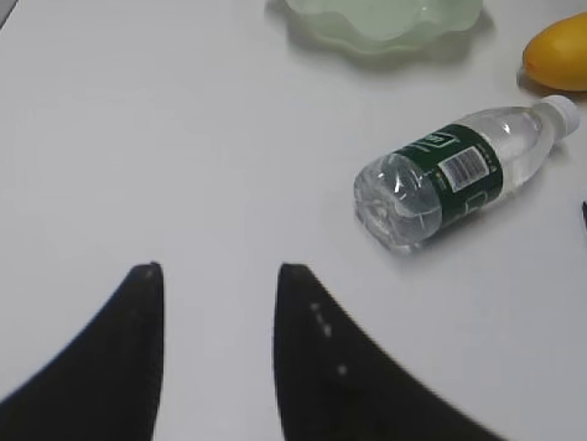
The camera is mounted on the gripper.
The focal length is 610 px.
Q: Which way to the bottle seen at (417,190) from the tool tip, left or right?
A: Right
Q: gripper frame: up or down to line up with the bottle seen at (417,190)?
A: Down
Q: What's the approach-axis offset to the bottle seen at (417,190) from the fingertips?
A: 246 millimetres
